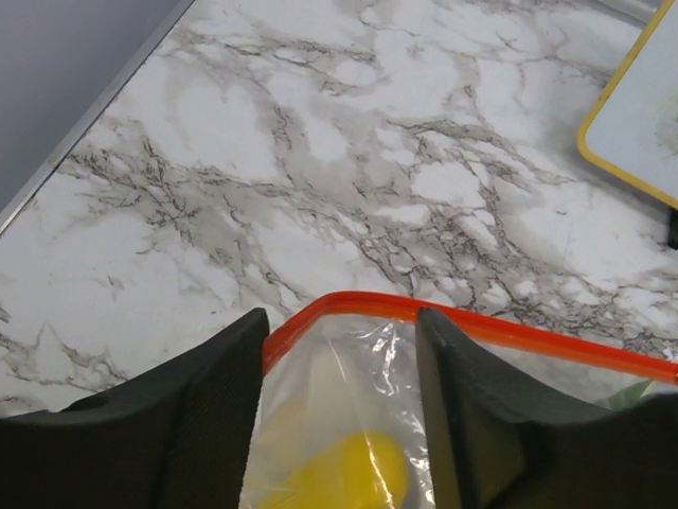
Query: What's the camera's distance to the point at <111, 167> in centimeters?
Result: Estimated at 34.5 cm.
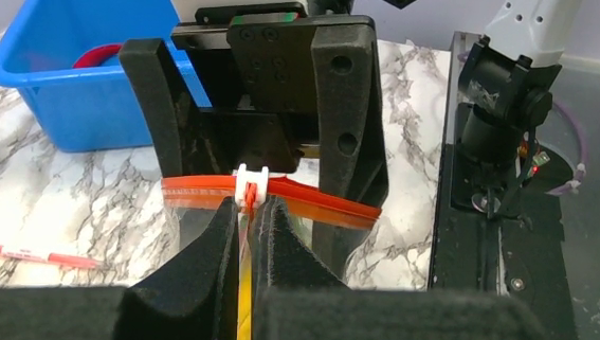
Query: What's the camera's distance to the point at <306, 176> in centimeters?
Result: Estimated at 50.9 cm.
